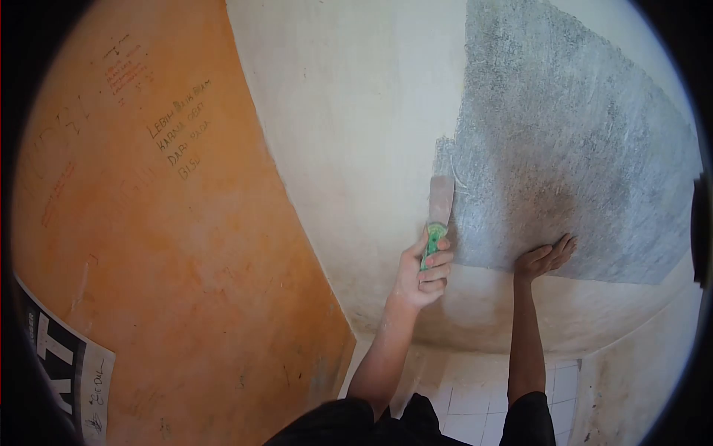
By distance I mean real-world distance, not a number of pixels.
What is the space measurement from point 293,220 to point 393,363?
1.254 feet

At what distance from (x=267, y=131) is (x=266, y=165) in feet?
0.215

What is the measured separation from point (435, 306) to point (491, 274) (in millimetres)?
308

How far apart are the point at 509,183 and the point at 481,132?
106mm

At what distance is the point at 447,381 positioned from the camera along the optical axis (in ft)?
4.001

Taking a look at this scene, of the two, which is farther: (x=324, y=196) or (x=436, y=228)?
(x=324, y=196)

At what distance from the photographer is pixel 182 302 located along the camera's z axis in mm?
247

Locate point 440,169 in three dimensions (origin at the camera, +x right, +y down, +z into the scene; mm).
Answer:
(127, -97, 341)

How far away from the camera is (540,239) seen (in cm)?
37.1

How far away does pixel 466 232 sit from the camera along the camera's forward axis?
43.0 centimetres

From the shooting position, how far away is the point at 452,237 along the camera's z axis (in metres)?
0.447

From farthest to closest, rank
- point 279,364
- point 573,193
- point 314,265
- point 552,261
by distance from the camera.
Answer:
1. point 314,265
2. point 279,364
3. point 552,261
4. point 573,193

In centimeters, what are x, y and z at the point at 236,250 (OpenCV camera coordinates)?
(-21.8, 3.6, 35.9)

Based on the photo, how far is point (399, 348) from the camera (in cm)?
34.8

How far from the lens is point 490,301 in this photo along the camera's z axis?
2.136 feet

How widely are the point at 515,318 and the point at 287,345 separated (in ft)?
1.937

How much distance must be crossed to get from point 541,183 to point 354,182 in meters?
0.335

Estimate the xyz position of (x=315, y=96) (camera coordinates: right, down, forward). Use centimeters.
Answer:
(-6.7, -20.0, 29.7)

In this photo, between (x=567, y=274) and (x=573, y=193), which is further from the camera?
(x=567, y=274)

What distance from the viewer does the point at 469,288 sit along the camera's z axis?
2.003 feet

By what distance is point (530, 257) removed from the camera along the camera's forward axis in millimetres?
397

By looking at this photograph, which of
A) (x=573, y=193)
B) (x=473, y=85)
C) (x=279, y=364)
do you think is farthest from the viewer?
(x=279, y=364)

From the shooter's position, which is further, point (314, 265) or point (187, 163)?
point (314, 265)
